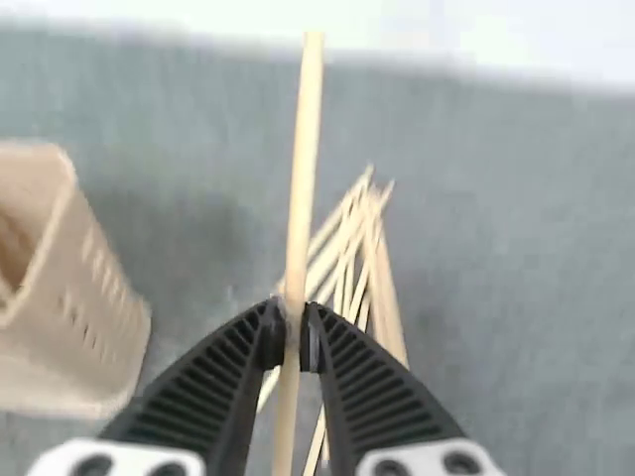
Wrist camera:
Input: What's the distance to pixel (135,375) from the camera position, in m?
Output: It's roughly 0.292 metres from the lens.
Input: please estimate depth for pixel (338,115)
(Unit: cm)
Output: 43.3 centimetres from the camera.
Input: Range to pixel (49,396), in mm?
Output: Roughly 257 millimetres from the viewpoint.
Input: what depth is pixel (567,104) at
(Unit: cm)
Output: Pixel (567,104) sits about 47.0 centimetres away.
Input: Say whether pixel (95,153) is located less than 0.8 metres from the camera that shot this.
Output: yes
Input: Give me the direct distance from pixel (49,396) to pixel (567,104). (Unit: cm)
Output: About 51.9 centimetres.
